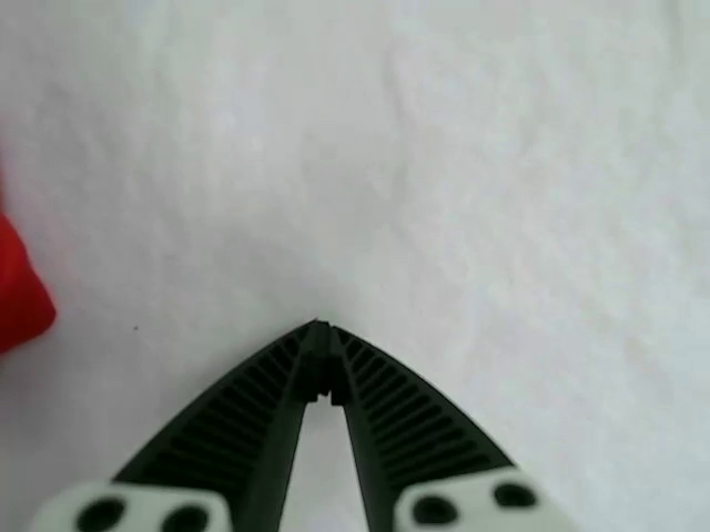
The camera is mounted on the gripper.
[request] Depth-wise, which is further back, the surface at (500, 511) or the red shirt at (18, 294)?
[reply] red shirt at (18, 294)
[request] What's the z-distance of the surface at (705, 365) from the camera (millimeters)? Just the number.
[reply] 122
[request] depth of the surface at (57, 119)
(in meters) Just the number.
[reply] 0.125
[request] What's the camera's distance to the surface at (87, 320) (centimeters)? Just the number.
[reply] 13.2
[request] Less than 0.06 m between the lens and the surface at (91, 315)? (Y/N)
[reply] N.
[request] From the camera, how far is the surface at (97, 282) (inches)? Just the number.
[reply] 5.1
